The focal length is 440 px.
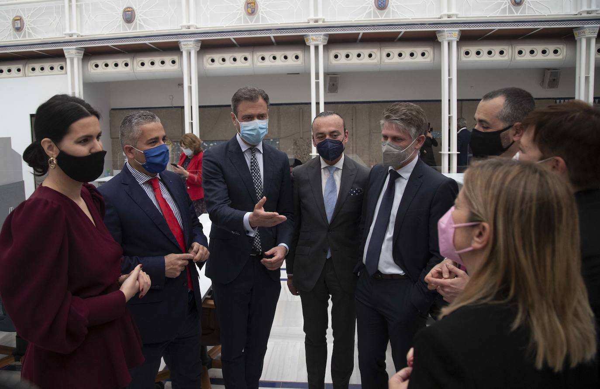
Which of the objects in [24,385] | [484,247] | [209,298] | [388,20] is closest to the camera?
[24,385]

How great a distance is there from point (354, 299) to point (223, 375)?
1.00 meters

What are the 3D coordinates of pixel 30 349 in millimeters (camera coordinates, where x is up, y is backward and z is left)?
(-644, -1809, 1115)

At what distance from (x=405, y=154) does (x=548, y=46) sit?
10.2 metres

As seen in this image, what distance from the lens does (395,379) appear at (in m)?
1.36

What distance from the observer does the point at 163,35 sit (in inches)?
416

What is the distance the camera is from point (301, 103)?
13344 mm

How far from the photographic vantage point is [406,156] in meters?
2.65

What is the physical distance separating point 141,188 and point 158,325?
0.78 metres

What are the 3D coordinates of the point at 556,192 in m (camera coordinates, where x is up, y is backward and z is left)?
(0.00, -1.06, -0.62)

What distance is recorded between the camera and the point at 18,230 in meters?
1.65

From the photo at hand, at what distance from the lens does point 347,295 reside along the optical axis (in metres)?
2.95

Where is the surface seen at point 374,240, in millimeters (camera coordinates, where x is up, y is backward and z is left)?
(-280, -2629, -448)

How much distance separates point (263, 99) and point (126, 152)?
949 millimetres

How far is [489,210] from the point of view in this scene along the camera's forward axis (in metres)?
1.12

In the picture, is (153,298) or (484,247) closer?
(484,247)

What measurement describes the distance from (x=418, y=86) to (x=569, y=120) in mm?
12047

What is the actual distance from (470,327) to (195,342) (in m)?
2.03

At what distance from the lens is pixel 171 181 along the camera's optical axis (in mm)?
2715

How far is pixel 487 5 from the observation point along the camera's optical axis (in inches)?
391

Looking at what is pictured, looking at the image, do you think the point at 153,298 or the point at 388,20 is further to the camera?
the point at 388,20

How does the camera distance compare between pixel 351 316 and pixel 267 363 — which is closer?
pixel 351 316

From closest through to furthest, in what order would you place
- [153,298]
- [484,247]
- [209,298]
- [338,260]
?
[484,247], [153,298], [338,260], [209,298]
